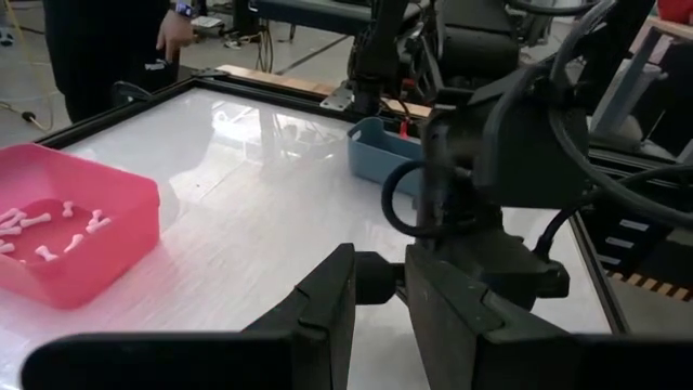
Along the camera's viewing axis, the surface at (90, 122) is 0.53 m out.
When the surface at (185, 166) and the surface at (263, 92) are compared by camera distance, the farther is the surface at (263, 92).
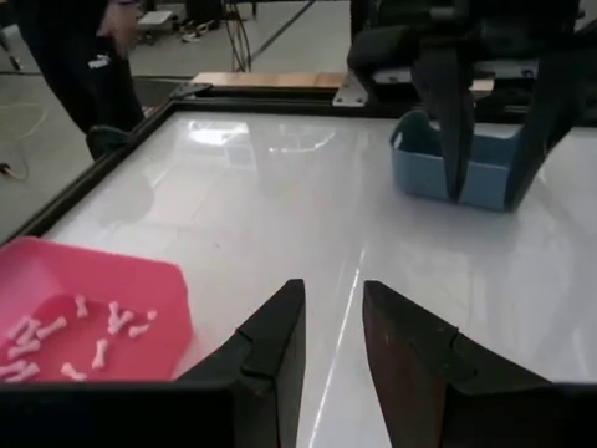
Along the camera's viewing axis, the surface at (117, 303) is 0.37 m out.
When the surface at (531, 41) and the surface at (285, 106) are compared by camera distance, the farther is the surface at (285, 106).
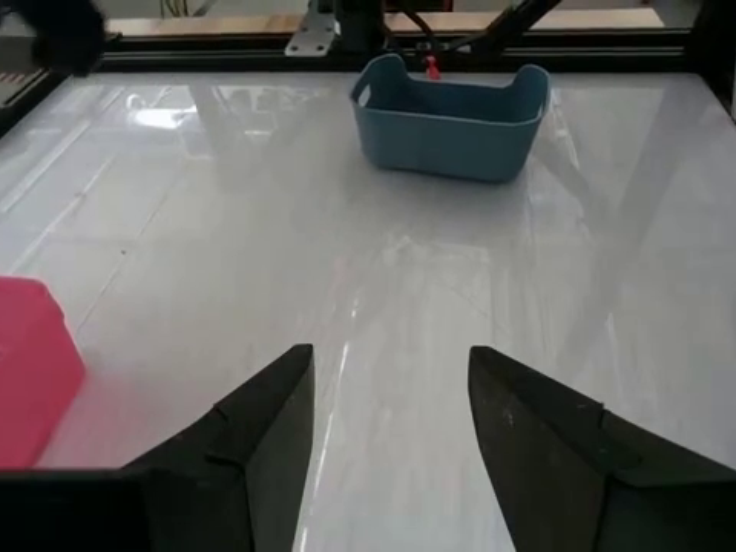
Along the camera's viewing axis, the surface at (295, 506) is 0.09 m out.
When the surface at (203, 397) and the surface at (241, 416) are compared by camera distance, the farther is the surface at (203, 397).
